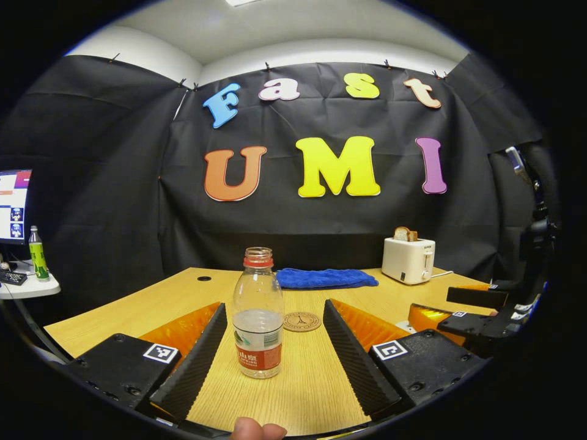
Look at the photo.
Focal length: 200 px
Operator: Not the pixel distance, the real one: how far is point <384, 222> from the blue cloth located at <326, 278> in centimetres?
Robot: approx. 40.6 cm
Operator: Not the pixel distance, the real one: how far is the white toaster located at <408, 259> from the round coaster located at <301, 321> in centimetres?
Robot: approx. 38.0 cm
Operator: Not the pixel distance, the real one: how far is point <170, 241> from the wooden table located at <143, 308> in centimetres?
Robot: approx. 52.6 cm
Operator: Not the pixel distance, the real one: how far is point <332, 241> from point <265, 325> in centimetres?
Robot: approx. 63.2 cm
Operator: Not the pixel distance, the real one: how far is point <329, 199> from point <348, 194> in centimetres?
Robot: approx. 8.8 cm
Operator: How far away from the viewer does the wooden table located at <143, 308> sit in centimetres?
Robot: approx. 30.6 cm
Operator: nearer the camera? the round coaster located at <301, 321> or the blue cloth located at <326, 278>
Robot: the round coaster
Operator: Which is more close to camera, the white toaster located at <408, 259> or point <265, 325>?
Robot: point <265, 325>
